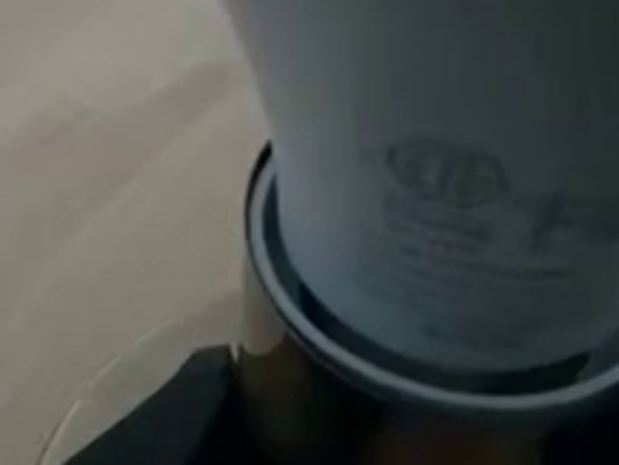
**Question:** Distance of pixel [12, 377] from the lens in inches?
**Answer:** Roughly 6.2 inches.

**Question:** Say the depth of the lightbulb at [546, 32]. Give it in inches.
**Answer:** Somewhere near 1.7 inches.

**Question:** please estimate depth for pixel [118, 312]
Give it in inches.
**Answer:** It's about 6.6 inches away.

**Question:** Check whether pixel [138, 315] lies at a greater depth than pixel [275, 349].
**Answer:** Yes.

**Question:** How far into the scene is pixel [189, 235], counting from the camera in inches?
**Answer:** 7.2 inches.

**Question:** Is the separation between pixel [81, 64] and the camera under 4.1 inches?
**Answer:** No.

**Question:** How far is pixel [1, 352] from where the picture was taken in inches?
**Answer:** It's about 6.3 inches away.

**Question:** Quick check: how far is pixel [81, 64] from the lightbulb at [546, 32] in inches?
**Answer:** Best guess: 7.4 inches.

